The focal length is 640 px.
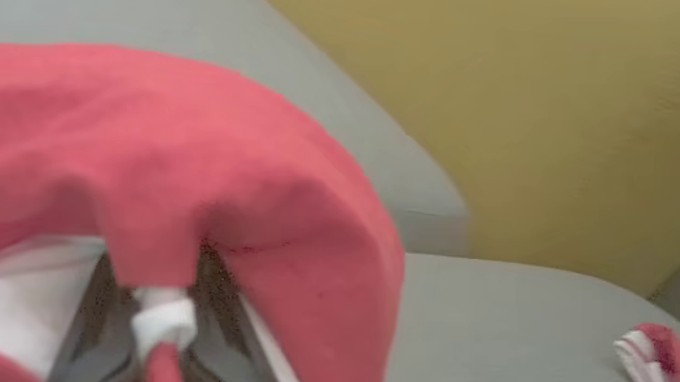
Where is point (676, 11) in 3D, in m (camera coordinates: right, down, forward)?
(0.323, -0.178, 0.740)

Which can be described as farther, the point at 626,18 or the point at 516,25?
the point at 516,25

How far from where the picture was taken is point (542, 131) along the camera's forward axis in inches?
31.58

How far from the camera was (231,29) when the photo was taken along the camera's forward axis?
80.6 cm

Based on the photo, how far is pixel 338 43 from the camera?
42.49 inches

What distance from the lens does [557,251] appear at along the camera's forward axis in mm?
810

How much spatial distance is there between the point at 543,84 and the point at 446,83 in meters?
0.131

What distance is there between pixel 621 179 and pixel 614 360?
31.1 cm

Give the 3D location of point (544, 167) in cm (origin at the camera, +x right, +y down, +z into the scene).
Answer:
(21.9, -2.5, 79.7)

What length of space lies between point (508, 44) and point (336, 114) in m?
0.241

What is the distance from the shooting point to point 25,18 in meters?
0.591

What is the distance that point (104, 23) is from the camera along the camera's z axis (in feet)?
2.078

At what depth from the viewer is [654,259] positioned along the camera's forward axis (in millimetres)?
910

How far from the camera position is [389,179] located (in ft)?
2.261

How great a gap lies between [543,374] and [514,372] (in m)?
0.026

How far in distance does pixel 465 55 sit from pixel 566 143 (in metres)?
0.184

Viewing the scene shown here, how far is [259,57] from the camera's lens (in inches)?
30.36

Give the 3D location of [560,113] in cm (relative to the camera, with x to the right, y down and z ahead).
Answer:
(23.2, -8.5, 79.2)

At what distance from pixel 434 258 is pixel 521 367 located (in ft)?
0.441
